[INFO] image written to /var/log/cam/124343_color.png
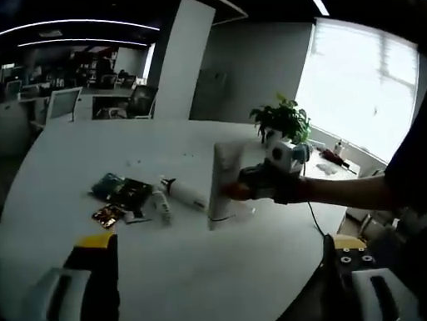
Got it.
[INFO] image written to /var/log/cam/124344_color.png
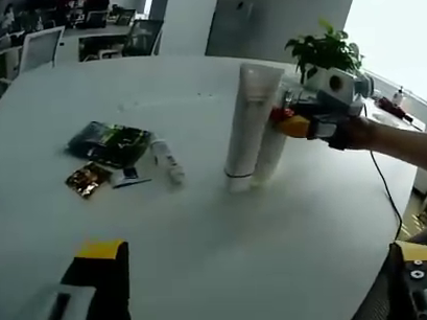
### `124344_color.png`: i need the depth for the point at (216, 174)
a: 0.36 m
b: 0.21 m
a

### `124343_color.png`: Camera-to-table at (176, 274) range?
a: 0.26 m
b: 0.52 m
a

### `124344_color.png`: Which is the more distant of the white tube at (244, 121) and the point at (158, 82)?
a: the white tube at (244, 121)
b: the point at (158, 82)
b

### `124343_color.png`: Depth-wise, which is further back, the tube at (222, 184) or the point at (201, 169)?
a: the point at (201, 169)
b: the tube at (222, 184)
a

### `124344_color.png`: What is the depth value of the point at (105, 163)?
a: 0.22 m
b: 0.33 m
b

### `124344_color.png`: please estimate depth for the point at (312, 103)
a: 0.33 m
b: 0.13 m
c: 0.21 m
a

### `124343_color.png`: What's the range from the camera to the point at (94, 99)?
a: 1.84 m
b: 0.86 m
a

